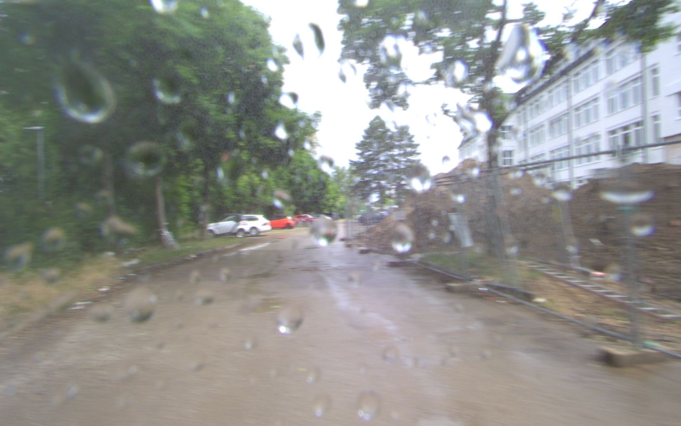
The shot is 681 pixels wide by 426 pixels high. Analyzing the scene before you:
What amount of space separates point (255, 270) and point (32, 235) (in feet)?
15.1

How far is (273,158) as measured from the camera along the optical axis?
826 inches

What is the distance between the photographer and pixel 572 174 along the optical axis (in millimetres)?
49009

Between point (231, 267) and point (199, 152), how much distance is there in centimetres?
1277

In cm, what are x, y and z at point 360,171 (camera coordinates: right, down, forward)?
(341, -667, 7032)

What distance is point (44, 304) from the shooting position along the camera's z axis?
633 cm

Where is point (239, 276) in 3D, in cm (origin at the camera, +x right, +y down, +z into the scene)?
(-237, 142, 1000)

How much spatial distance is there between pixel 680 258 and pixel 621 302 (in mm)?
3170

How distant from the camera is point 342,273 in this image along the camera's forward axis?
392 inches

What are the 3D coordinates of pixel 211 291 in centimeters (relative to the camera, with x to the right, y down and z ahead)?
(-242, 142, 806)

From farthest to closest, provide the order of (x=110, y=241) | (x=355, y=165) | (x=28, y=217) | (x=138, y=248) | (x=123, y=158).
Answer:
(x=355, y=165), (x=123, y=158), (x=138, y=248), (x=110, y=241), (x=28, y=217)

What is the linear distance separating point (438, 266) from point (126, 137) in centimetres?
1427

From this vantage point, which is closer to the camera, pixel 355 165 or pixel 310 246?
pixel 310 246

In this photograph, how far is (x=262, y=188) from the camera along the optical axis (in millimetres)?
39010

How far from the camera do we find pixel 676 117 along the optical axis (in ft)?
91.8

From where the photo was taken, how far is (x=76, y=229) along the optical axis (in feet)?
33.9

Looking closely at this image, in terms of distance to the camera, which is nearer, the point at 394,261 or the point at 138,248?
the point at 394,261

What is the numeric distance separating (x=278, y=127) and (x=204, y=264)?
914 centimetres

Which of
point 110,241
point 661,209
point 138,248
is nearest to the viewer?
point 661,209

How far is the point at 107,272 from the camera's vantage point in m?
9.22

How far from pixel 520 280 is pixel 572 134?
49560 mm

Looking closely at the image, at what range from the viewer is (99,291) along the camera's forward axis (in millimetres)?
8125

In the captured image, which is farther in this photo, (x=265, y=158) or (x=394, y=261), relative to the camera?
(x=265, y=158)
